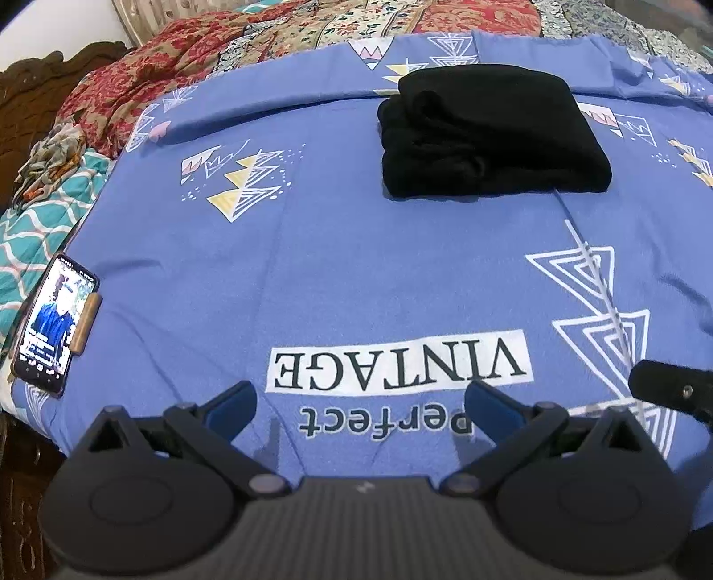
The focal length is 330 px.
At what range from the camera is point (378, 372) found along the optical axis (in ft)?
0.66

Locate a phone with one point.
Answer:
[53,321]

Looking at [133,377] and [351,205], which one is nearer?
[133,377]

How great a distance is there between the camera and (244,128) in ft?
1.51

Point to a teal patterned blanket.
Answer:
(26, 249)

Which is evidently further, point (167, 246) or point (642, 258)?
point (167, 246)

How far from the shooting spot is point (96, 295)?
30.4 cm

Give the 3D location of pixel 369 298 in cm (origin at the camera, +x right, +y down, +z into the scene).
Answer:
(0.3, -0.4, 23.3)

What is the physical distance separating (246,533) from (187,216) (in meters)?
0.37

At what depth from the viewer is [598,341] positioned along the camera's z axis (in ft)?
0.61

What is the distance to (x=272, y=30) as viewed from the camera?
0.52 meters

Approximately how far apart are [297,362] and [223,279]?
11.1 centimetres

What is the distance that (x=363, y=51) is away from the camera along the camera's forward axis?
44.7 centimetres

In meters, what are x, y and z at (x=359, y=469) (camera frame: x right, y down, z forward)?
(-0.003, 0.092, 0.168)

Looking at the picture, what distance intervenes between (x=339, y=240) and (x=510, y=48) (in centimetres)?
45.0

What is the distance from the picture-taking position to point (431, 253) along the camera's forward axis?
0.816 feet

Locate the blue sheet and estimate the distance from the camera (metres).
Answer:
(356, 267), 0.251 metres

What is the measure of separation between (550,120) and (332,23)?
0.48m

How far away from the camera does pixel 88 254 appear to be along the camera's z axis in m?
0.38

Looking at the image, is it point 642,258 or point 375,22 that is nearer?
point 642,258
